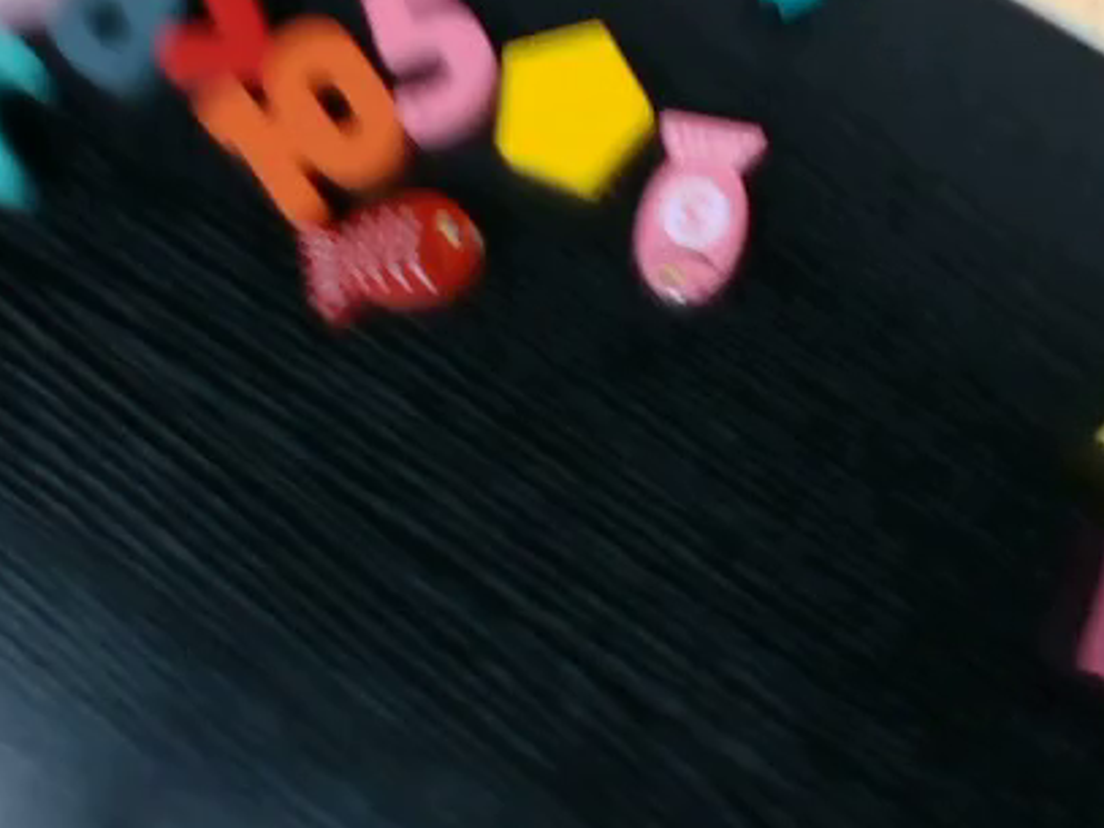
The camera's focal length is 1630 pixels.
1. Would sliding the yellow hexagon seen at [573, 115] a little leftward in the image bring it nearer to the red fish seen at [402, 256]?
(A) no
(B) yes
B
2. A box must be placed so both the yellow hexagon and the red fish are to its left in the image. Which one should it sit just beside, the red fish or the yellow hexagon?
(A) the yellow hexagon
(B) the red fish
A
